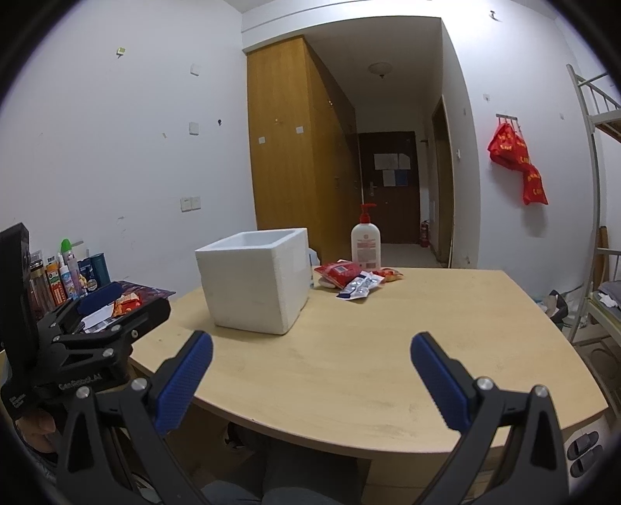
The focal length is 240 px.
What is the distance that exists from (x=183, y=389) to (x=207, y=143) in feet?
5.836

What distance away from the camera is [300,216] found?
1.957 m

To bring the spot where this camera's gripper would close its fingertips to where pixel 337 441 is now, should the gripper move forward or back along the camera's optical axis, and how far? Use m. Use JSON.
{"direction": "forward", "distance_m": 0.069}

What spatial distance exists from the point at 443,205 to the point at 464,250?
3.867 ft

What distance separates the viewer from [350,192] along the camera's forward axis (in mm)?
3162

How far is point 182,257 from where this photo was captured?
1.328 m

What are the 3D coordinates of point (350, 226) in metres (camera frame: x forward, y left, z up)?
(3.153, -0.531, 0.511)

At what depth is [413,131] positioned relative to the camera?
135.83 inches

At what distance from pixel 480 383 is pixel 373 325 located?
36.5cm

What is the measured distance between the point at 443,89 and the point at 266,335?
2681mm

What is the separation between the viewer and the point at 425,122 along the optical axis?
2995 millimetres

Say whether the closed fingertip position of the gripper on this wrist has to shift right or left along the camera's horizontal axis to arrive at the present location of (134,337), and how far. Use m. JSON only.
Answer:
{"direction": "left", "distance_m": 0.111}

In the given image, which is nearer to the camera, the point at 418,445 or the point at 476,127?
the point at 418,445

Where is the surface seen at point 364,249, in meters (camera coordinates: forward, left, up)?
(0.645, -0.147, 0.043)

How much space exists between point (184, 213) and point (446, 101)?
2537 millimetres

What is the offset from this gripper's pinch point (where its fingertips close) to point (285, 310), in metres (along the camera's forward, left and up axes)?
(0.281, 0.045, -0.044)

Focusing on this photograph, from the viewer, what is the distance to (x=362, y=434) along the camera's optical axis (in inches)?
7.99

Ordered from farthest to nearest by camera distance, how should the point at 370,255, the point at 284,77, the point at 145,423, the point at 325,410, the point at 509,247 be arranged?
the point at 284,77
the point at 509,247
the point at 370,255
the point at 325,410
the point at 145,423

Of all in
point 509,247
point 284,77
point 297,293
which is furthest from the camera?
point 284,77

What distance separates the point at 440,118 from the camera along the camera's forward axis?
2126 mm

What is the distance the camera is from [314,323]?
446 mm

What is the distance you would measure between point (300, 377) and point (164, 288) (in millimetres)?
1228

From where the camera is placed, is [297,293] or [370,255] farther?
[370,255]

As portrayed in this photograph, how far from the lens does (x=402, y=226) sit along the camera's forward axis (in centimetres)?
406.8

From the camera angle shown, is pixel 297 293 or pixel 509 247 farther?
pixel 509 247

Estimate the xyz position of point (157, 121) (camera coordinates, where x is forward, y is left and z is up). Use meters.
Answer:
(1.002, 0.915, 0.849)

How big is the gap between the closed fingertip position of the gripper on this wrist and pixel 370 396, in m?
0.195
